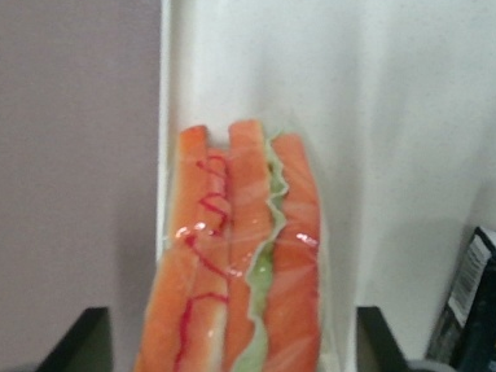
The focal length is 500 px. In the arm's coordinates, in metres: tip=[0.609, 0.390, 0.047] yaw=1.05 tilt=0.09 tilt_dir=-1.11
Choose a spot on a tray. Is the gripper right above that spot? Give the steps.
Tray: pixel (391, 29)
Going straight down, the gripper lands at: (237, 318)
Error right in the picture ≈ 0.055 m
Error up in the picture ≈ 0.088 m
Picture right, in the arm's axes = (cos(yaw), sin(yaw)) = (cos(1.05), sin(1.05)) = (0.498, 0.867)
Picture up, in the arm's axes = (-sin(yaw), cos(yaw)) = (-0.867, 0.498)
Move = error right × picture right + error up × picture up = 0.055 × (0.498, 0.867) + 0.088 × (-0.867, 0.498) = (-0.049, 0.092) m
Target = tip + move = (0.609, 0.390) + (-0.049, 0.092) = (0.560, 0.482) m
Length of the move = √((-0.049)² + 0.092²) = 0.104 m
Lined up (within 0.02 m)? 0.104 ≥ 0.02, so no
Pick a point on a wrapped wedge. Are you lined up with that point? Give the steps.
Wrapped wedge: pixel (229, 354)
Going straight down, the gripper lands at: (237, 318)
Error right in the picture ≈ 0.003 m
Error up in the picture ≈ 0.011 m (as if seen from straight overhead; perspective puts the point's pixel below the landing spot)
Picture right, in the arm's axes = (cos(yaw), sin(yaw)) = (cos(1.05), sin(1.05)) = (0.498, 0.867)
Picture up, in the arm's axes = (-sin(yaw), cos(yaw)) = (-0.867, 0.498)
Move = error right × picture right + error up × picture up = 0.003 × (0.498, 0.867) + 0.011 × (-0.867, 0.498) = (-0.008, 0.008) m
Target = tip + move = (0.609, 0.390) + (-0.008, 0.008) = (0.601, 0.398) m
Length of the move = √((-0.008)² + 0.008²) = 0.011 m
Lined up (within 0.02 m)? 0.011 < 0.02, so yes
